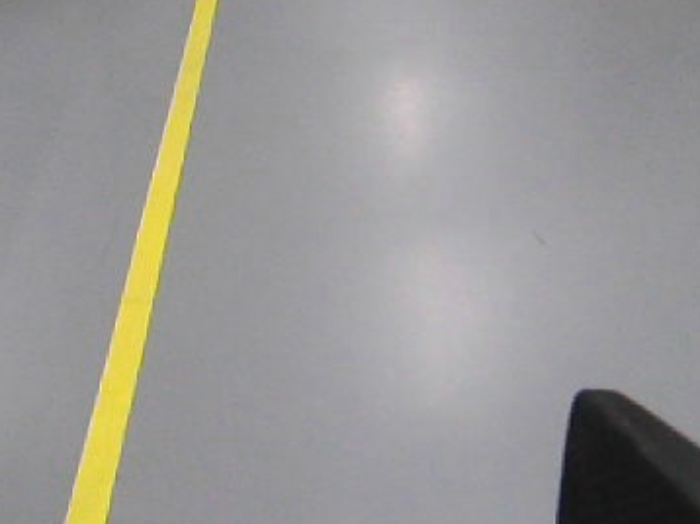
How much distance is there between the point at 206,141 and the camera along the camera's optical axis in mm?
2000

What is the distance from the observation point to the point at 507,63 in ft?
7.53

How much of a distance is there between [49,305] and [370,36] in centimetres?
115.0

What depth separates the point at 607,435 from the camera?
4.34 inches

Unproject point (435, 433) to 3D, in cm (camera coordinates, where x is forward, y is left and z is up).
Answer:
(142.9, -12.2, -24.8)

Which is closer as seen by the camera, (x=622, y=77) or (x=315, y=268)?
(x=315, y=268)

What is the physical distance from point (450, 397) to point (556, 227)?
0.48 metres

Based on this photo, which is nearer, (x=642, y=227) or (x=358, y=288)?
(x=358, y=288)

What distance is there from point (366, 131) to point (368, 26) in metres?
0.50

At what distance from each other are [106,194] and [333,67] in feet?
2.24

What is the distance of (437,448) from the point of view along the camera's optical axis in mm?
1408

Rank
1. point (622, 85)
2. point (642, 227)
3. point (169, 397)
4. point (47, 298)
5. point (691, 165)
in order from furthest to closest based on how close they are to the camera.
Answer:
point (622, 85)
point (691, 165)
point (642, 227)
point (47, 298)
point (169, 397)

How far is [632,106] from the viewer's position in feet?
7.07

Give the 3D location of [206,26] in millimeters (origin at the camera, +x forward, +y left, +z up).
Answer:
(2414, 363, 599)

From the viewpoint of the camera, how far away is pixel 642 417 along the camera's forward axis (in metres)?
0.11

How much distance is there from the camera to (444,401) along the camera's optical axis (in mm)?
1476

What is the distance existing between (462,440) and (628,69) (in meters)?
1.21

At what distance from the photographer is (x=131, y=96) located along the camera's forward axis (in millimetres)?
2138

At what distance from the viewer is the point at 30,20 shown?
2.42 meters

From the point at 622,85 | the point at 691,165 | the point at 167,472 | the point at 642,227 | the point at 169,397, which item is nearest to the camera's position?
the point at 167,472

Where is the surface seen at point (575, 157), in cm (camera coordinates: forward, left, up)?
(199.3, -45.3, 21.2)

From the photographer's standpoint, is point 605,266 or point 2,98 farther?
point 2,98

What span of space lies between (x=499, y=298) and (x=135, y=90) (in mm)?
993
